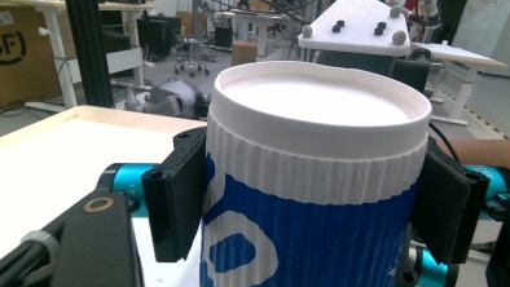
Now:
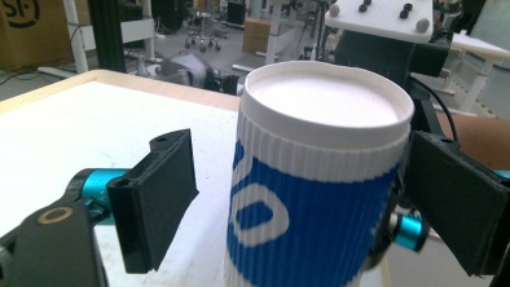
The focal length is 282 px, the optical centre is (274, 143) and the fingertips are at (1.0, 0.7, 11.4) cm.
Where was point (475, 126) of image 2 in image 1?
[478, 148]
